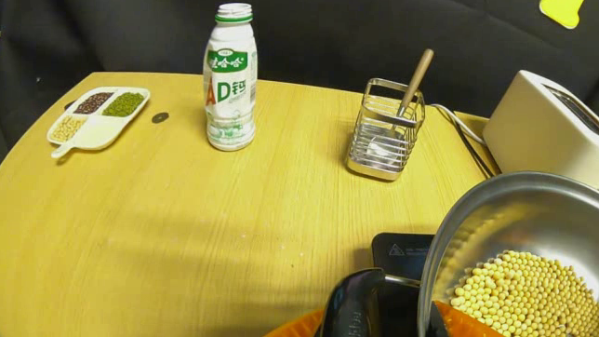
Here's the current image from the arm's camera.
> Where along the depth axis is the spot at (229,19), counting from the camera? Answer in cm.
27.2 cm
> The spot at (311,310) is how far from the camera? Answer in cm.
23.3 cm
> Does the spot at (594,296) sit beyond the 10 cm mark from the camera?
yes
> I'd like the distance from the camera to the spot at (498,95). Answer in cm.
60.4 cm
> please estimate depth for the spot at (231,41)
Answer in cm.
28.6 cm
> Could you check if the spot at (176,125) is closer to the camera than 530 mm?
yes
